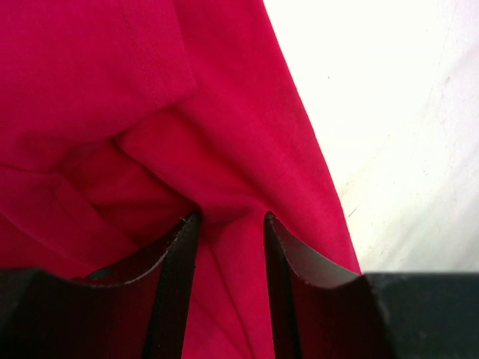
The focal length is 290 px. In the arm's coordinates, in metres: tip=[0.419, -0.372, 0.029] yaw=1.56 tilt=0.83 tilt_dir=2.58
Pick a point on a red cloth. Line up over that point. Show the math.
Red cloth: at (148, 112)
Where the gripper would land: (220, 225)
Offset right in the image ≈ -0.037 m
Offset up in the image ≈ 0.057 m
Image right, in the arm's axes = (cos(yaw), sin(yaw)) = (cos(1.56), sin(1.56)) = (0.011, 1.000)
Image up, in the arm's axes = (-sin(yaw), cos(yaw)) = (-1.000, 0.011)
Move = offset right × image right + offset up × image up = -0.037 × (0.011, 1.000) + 0.057 × (-1.000, 0.011) = (-0.057, -0.036) m
Target = tip + move = (0.419, -0.372) + (-0.057, -0.036) = (0.362, -0.408) m
Length of the move = √((-0.057)² + (-0.036)²) = 0.067 m
Lined up already (within 0.02 m)? 0.067 ≥ 0.02, so no
